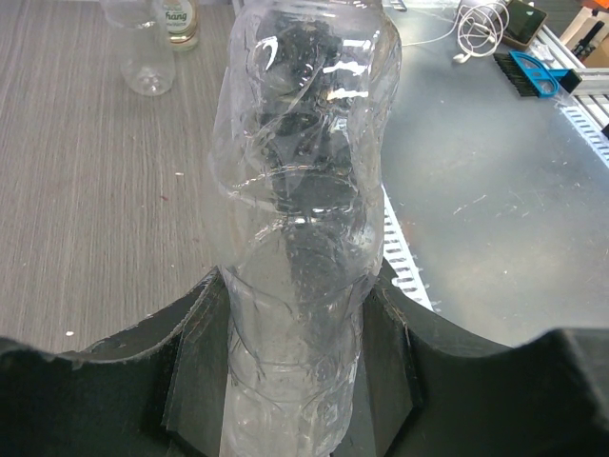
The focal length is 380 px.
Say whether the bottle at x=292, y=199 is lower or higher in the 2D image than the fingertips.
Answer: higher
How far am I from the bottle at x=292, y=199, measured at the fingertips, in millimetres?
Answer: 47
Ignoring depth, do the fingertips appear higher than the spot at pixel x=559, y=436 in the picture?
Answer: yes
